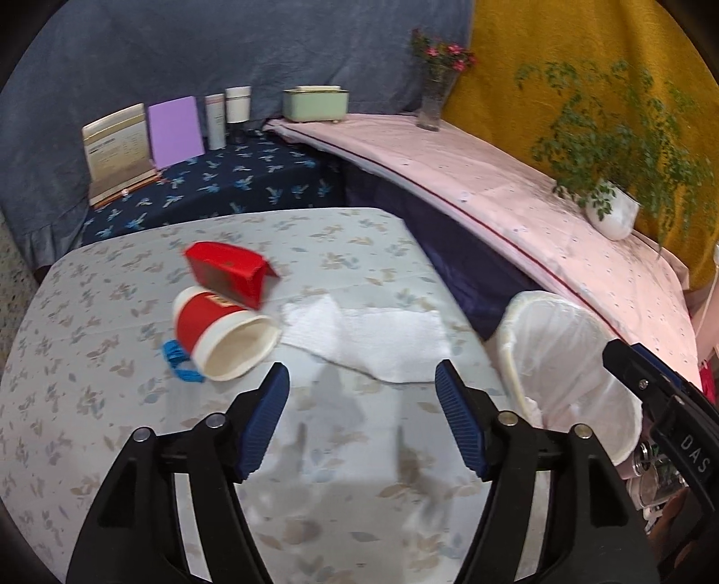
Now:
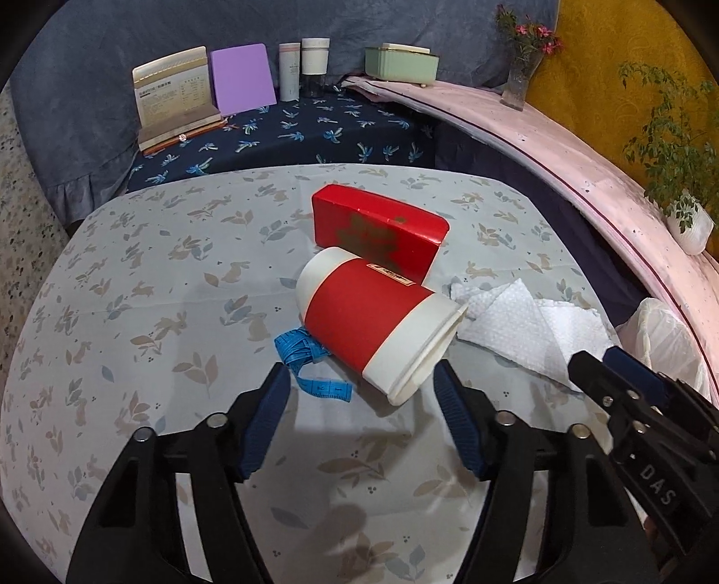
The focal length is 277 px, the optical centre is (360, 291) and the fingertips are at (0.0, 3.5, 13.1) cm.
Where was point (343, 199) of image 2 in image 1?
[199, 252]
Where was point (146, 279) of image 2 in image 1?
[96, 314]
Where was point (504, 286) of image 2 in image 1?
[317, 301]
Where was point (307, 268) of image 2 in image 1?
[176, 302]
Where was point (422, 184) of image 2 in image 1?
[290, 225]
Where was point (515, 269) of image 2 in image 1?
[349, 286]
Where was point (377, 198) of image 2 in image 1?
[222, 248]
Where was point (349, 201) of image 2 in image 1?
[202, 254]
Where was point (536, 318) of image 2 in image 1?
[340, 323]
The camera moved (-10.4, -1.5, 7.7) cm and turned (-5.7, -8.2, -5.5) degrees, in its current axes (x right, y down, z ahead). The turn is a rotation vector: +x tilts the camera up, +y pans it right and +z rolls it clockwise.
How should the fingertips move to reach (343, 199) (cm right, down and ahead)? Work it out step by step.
Same point in image 1: (199, 252)
Lens distortion: too large to triangulate
Depth by eye ≈ 17.0 cm
Right of the camera ≈ -1.1 cm
Down from the camera ≈ -5.9 cm
Offset = (right, down, depth) − fingertips = (-1.1, -5.9, 17.0) − (0.0, 3.5, 13.1) = (-1.1, -9.4, 3.9) cm
Between the fingers? no
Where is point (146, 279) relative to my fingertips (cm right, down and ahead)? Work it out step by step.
Same point in image 1: (96, 314)
Lens distortion: too large to triangulate
Depth by eye ≈ 18.6 cm
Right of the camera ≈ -18.4 cm
Down from the camera ≈ -1.1 cm
Offset = (right, down, depth) − fingertips = (-18.4, -1.1, 18.6) − (0.0, 3.5, 13.1) = (-18.4, -4.6, 5.5) cm
Between the fingers? no
